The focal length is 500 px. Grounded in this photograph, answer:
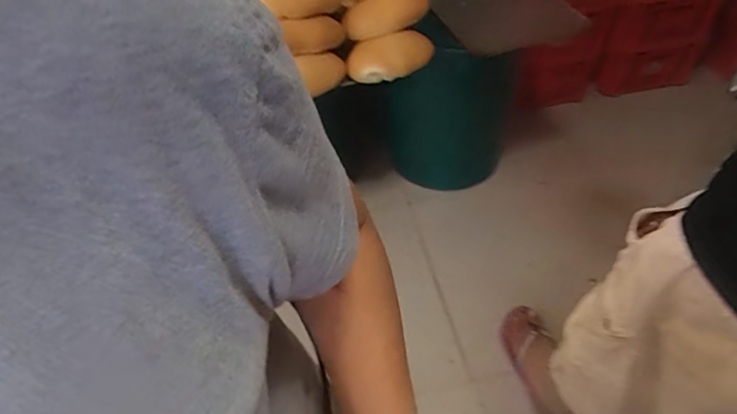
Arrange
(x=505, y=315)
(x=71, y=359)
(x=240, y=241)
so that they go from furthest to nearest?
(x=505, y=315) → (x=240, y=241) → (x=71, y=359)

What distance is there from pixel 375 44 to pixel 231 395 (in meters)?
0.951

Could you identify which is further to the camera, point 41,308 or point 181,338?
point 181,338

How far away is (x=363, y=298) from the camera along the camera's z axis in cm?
33.8

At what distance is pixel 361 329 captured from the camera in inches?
13.27

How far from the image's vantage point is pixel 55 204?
153 millimetres

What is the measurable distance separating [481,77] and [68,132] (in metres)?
1.111

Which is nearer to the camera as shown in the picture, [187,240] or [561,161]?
[187,240]

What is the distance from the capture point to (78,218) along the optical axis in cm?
15.9

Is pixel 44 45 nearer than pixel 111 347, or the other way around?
pixel 44 45

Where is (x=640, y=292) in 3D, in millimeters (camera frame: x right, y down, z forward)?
(337, 106, 623)

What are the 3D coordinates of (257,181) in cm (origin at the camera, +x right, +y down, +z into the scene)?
(-4.6, -1.1, 20.7)

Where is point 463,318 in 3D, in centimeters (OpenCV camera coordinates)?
(23.6, 27.7, 125.7)

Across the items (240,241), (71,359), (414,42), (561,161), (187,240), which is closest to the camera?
(71,359)

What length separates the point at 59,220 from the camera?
0.155m

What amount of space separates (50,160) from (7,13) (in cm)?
4.1

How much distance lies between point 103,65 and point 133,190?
4.1 cm

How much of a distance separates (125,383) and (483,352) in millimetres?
1134

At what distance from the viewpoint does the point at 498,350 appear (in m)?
1.204

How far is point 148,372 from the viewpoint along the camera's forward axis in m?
0.179

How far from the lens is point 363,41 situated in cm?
106.3

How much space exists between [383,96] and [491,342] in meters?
0.639

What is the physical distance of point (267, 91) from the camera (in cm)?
19.9
